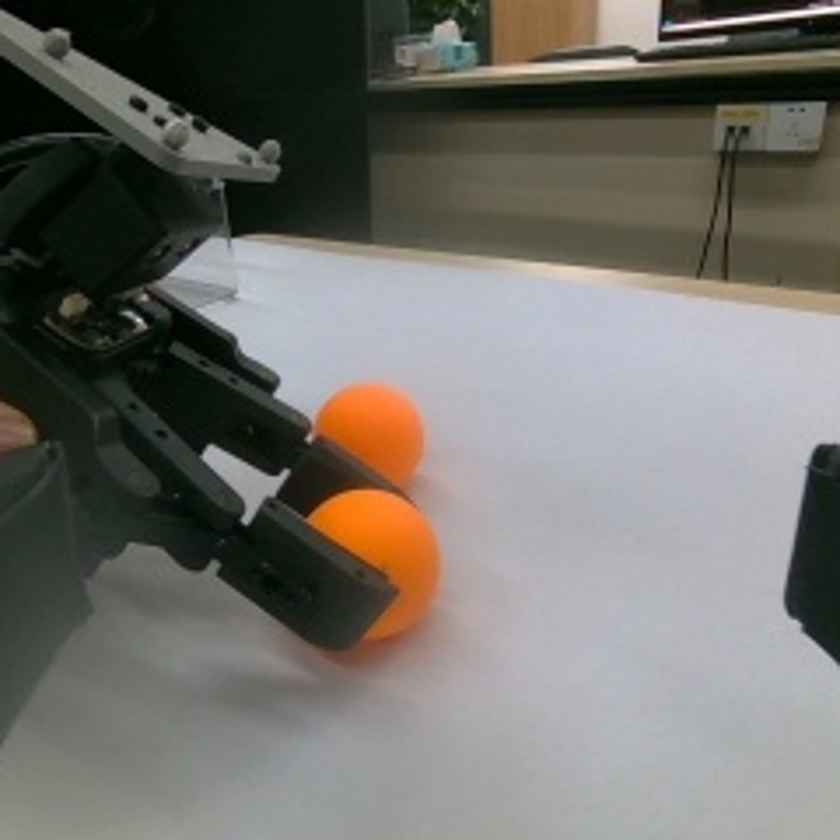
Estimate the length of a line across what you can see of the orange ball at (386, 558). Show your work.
True size ≈ 3.7 cm
Edges: (355, 491), (416, 620)
Size in the image = √((416 − 355)² + (620 − 491)²) = 143 px
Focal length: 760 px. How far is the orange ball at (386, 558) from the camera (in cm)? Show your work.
Depth = focal length × true size / size in the image = 760 × 3.7 / 143 = 19.7 cm
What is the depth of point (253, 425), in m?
0.233
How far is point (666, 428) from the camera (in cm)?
29.8
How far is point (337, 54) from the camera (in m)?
1.089
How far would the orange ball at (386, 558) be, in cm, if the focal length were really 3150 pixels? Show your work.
Depth = focal length × true size / size in the image = 3150 × 3.7 / 143 = 81.5 cm
